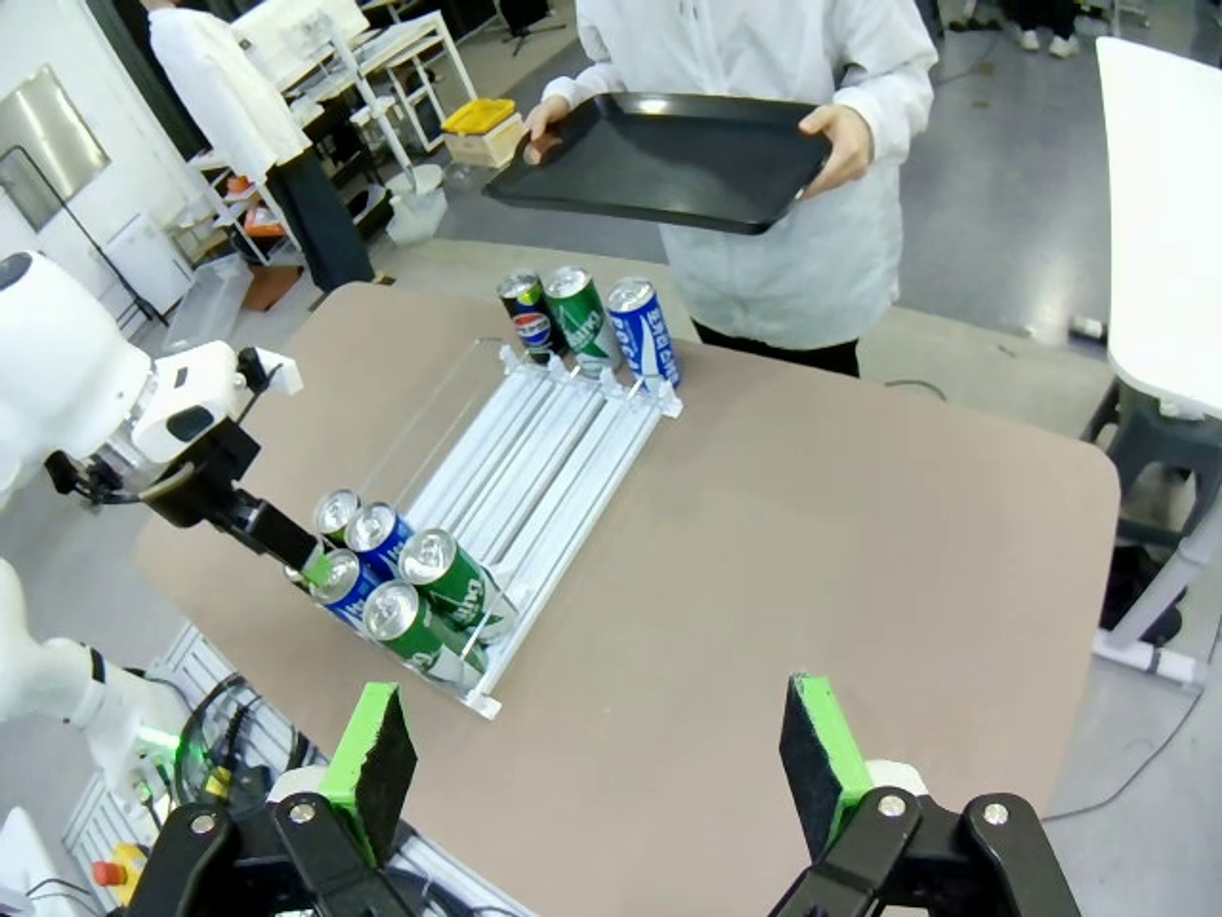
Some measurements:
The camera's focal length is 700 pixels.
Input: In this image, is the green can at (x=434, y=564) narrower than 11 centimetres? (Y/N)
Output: Y
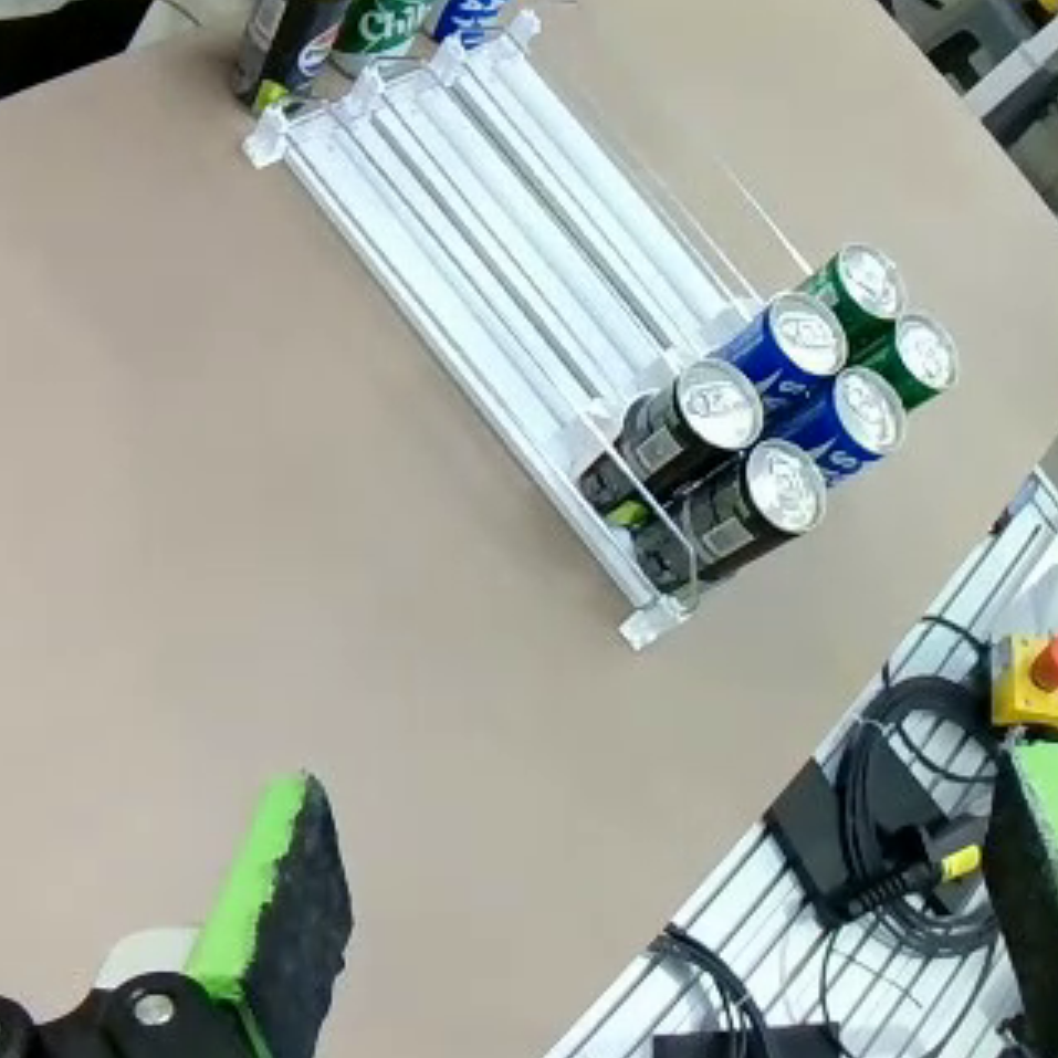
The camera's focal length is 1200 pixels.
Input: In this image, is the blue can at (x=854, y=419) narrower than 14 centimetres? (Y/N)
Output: Y
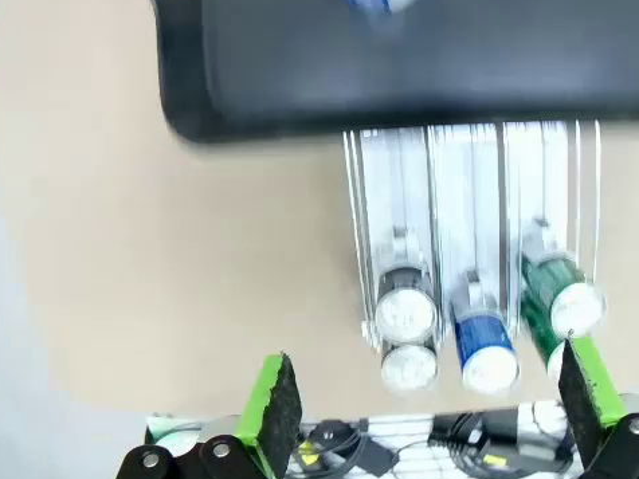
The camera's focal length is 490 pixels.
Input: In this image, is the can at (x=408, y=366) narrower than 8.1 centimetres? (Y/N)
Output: Y
